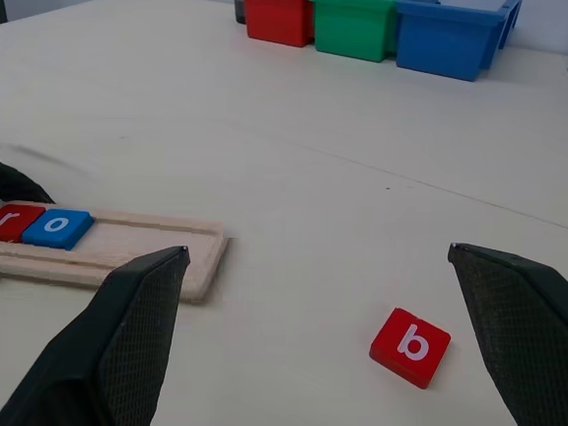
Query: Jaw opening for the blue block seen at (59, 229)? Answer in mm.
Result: Approximately 35 mm.
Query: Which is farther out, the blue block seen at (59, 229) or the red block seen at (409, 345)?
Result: The blue block sits farther back.
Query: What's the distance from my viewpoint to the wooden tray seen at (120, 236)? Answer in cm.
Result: 25.9 cm or so.
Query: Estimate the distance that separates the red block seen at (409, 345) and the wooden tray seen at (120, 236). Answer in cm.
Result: The distance is about 19.1 cm.
